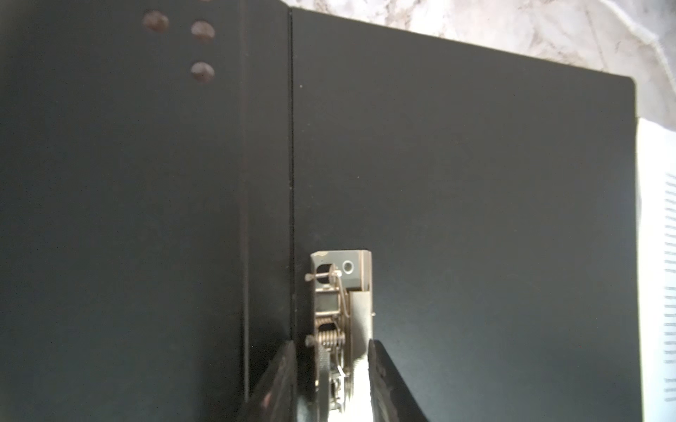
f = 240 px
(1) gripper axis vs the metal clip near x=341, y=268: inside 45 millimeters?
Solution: yes
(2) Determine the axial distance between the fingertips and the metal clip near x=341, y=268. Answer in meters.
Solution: About 0.022 meters.
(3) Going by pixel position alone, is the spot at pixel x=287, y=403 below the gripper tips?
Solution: Yes.
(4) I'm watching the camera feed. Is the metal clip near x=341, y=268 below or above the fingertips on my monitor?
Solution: Above.
